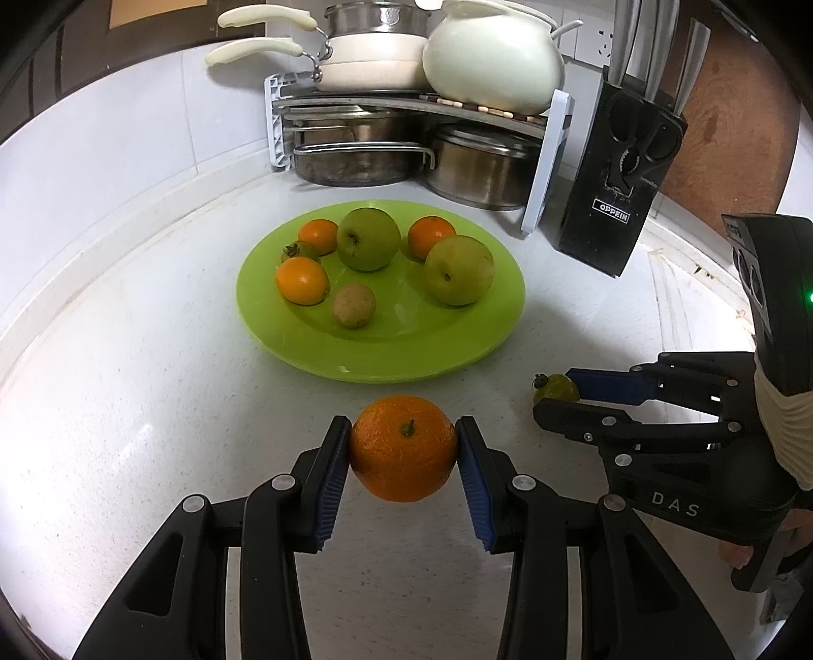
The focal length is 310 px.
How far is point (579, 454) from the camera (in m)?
0.16
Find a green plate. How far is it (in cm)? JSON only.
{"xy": [392, 356], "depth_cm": 18.1}
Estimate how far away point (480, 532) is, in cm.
7.3
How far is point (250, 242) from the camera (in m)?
0.28
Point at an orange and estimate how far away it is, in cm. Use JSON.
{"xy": [403, 447], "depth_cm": 9.8}
